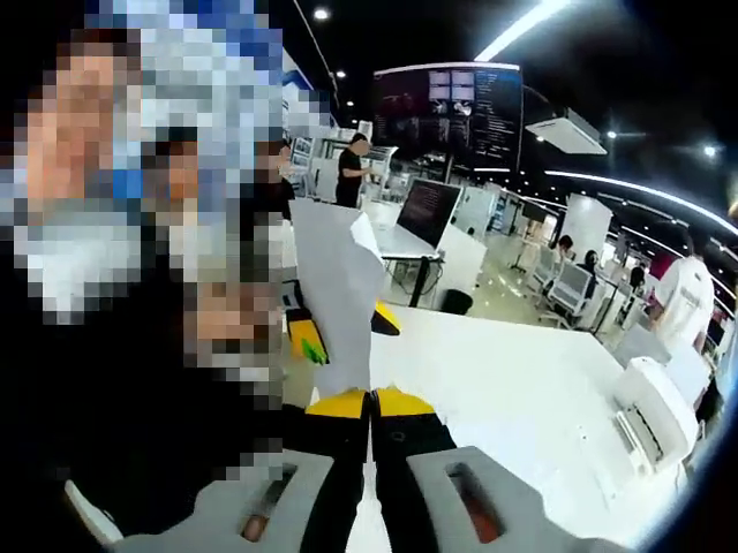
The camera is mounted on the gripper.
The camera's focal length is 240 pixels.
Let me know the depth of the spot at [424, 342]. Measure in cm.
I'd estimate 57.4 centimeters.
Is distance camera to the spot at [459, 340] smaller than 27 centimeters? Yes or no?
no
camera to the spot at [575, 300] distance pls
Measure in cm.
Depth: 203.1 centimeters.
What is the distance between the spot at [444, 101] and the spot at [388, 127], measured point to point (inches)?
Estimated: 10.3 inches.
